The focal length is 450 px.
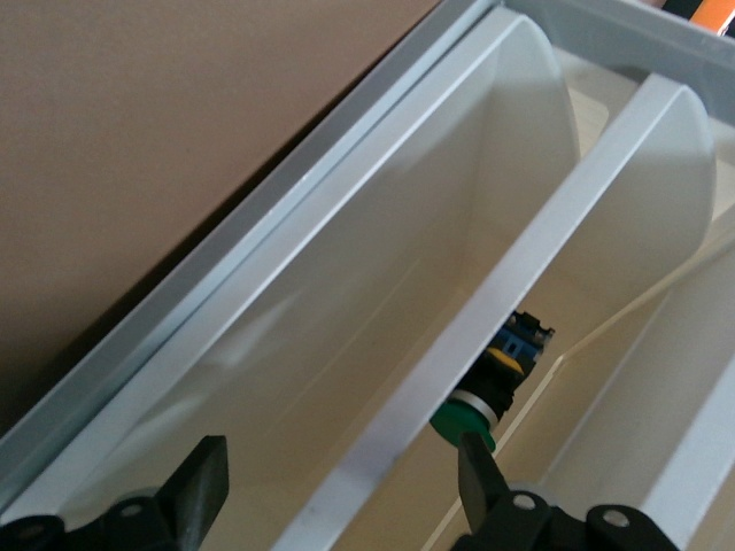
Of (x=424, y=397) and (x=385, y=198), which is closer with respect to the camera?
(x=424, y=397)

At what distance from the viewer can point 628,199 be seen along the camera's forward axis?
8.47 inches

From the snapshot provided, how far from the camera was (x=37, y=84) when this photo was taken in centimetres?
8.6

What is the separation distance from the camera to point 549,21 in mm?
171

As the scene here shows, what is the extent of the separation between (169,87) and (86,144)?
0.023 m

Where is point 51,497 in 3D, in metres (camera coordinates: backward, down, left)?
(-0.129, 0.063, 0.093)

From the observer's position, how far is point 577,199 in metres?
0.148

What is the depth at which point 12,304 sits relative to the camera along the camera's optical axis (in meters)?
0.111

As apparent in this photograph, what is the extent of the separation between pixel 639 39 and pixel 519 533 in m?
0.169

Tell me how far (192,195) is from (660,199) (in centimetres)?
20.1

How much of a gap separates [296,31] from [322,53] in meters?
0.014

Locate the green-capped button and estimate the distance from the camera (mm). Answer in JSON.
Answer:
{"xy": [469, 420], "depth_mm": 220}

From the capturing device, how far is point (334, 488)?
0.397ft

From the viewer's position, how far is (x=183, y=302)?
13.9cm

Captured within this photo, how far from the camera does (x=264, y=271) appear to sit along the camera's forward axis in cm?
14.4

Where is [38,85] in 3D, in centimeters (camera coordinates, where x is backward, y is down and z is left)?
(-8.6, -3.8, 6.5)

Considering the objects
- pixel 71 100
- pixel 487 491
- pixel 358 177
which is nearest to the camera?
pixel 71 100

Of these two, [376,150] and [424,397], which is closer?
[424,397]
